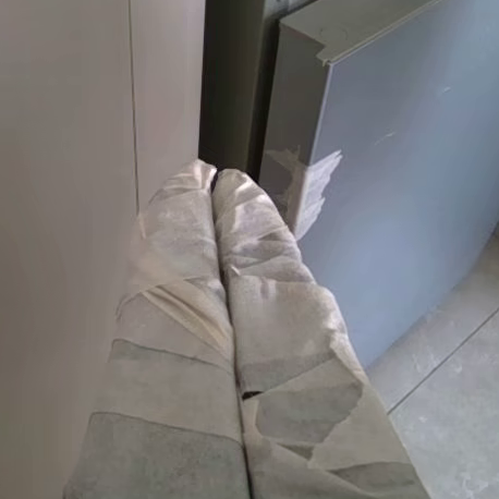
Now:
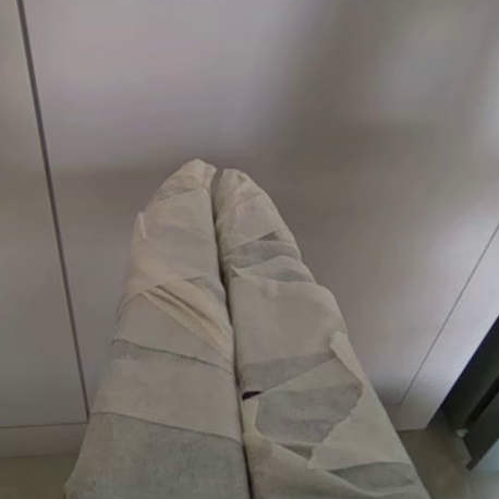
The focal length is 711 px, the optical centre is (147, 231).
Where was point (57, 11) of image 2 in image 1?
out of view
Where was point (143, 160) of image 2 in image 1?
out of view
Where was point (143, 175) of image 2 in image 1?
out of view
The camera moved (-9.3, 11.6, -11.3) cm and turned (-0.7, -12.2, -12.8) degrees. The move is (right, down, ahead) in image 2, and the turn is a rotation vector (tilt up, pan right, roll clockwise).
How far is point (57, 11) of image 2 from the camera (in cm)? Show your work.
Same point in image 1: out of view, so can't triangulate
Depth ~ 50.5 cm
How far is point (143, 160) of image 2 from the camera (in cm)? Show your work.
Same point in image 1: out of view, so can't triangulate
Depth ~ 62.6 cm
